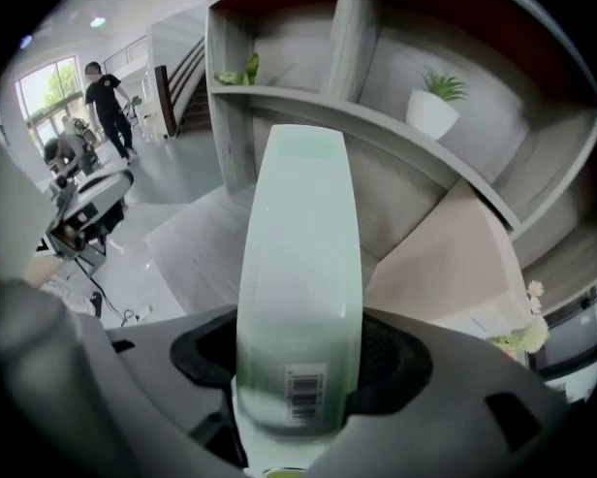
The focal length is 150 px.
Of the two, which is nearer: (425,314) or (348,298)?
(348,298)

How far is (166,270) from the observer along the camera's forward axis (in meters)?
0.320

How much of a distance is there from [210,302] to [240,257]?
13.5 centimetres

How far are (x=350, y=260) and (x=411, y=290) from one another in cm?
17.5

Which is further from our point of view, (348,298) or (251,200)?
(251,200)

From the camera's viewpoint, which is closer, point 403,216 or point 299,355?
point 299,355

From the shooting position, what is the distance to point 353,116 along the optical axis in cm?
22.0

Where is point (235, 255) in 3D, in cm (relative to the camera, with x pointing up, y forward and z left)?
(-4.5, 37.7, 17.2)

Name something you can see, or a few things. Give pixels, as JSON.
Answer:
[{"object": "barcode label", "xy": [304, 396]}]

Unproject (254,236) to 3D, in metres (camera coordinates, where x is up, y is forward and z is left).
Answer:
(0.001, 0.073, 0.023)

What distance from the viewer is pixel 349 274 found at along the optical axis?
0.069 metres

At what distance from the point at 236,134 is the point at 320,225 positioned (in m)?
0.465

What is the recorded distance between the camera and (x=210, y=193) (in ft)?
1.613

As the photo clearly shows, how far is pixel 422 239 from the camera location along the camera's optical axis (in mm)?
223

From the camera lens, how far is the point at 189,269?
33.5 centimetres

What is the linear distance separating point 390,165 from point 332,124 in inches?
5.76

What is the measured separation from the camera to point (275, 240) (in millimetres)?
72

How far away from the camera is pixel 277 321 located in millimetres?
57
